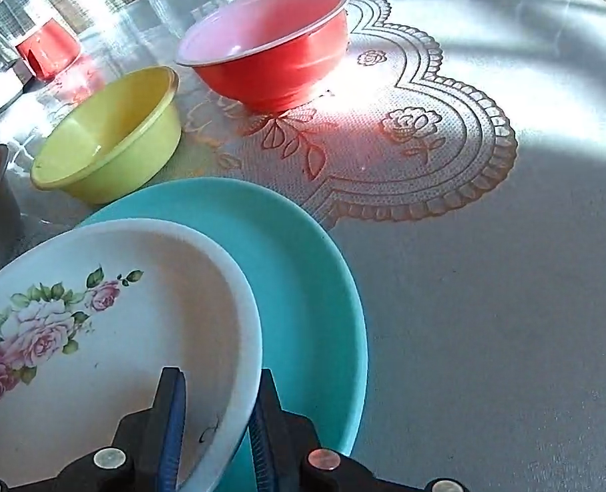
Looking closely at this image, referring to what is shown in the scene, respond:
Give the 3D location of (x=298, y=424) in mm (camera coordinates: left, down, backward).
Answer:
(0, 42, -93)

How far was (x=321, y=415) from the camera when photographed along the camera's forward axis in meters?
0.119

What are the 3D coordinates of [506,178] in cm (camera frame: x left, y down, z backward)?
(-9.1, -3.0, -16.5)

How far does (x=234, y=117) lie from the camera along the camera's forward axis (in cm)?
25.5

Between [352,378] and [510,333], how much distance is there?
0.192 feet

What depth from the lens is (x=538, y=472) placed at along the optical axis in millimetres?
97

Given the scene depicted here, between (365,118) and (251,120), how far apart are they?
73 mm

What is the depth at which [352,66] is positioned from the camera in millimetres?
251

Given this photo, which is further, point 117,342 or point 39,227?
point 39,227

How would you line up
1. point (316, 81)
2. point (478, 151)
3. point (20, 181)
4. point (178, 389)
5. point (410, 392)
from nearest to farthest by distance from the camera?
point (178, 389) < point (410, 392) < point (478, 151) < point (316, 81) < point (20, 181)

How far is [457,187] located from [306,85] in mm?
105

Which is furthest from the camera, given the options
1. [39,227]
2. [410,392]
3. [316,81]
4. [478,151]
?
[39,227]

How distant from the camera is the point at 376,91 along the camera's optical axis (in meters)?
0.227

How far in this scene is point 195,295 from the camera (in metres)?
0.141

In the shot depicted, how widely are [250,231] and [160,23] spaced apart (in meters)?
0.446

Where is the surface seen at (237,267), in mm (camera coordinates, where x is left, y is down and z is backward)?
(21, 7, -133)

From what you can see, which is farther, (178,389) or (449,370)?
(449,370)

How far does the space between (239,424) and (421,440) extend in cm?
5.9

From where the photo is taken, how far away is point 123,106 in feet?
0.884

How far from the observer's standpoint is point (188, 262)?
144 mm

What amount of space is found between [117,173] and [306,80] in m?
0.118

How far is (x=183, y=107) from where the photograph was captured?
0.289 meters

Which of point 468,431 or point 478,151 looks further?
point 478,151
